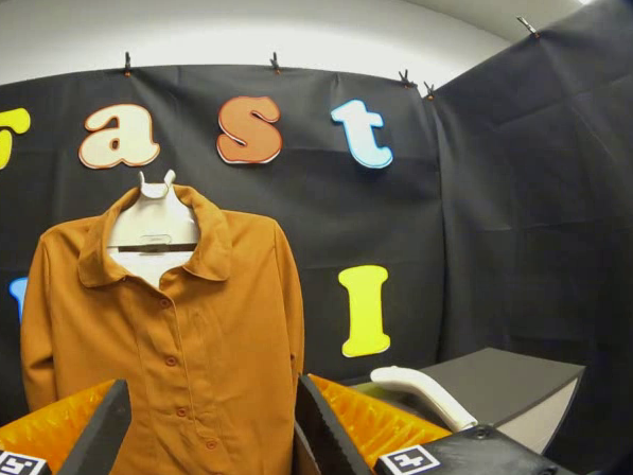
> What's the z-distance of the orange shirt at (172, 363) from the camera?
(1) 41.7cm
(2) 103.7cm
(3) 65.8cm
1
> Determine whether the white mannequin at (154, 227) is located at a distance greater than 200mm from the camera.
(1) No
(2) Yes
2
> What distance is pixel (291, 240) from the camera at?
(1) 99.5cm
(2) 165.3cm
1
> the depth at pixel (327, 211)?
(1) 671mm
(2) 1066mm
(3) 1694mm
2
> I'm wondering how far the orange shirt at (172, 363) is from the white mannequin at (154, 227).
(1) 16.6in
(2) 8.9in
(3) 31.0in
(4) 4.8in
2
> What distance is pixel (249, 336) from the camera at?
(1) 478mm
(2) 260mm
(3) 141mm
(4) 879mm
1
